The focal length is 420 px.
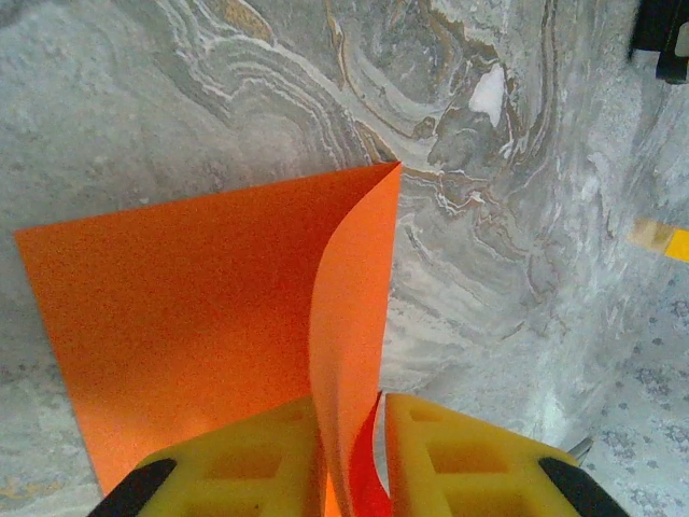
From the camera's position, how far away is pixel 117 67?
7.1 centimetres

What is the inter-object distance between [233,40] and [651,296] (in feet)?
1.99

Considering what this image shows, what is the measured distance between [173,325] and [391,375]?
0.10 metres

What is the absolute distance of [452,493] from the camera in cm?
5.8

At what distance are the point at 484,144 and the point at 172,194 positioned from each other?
4.42 inches

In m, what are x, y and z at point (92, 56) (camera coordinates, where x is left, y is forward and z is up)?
(0.042, 0.068, 0.033)

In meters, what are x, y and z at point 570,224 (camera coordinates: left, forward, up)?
(-0.126, 0.241, 0.020)

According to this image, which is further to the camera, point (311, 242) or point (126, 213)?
point (311, 242)

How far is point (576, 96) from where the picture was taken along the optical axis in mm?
186

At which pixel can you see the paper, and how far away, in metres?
(184, 313), 0.096 metres

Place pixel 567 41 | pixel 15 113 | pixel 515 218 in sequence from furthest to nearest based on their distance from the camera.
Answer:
pixel 515 218
pixel 567 41
pixel 15 113

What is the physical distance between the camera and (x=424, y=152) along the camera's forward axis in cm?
13.3

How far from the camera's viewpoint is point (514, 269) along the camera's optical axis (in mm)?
213

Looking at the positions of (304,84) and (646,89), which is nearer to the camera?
(304,84)

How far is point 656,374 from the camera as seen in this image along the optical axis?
63.2 cm

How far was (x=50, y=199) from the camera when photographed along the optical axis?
0.237ft

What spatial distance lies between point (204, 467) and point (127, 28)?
0.236 feet

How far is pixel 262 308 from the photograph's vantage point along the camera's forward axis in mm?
111
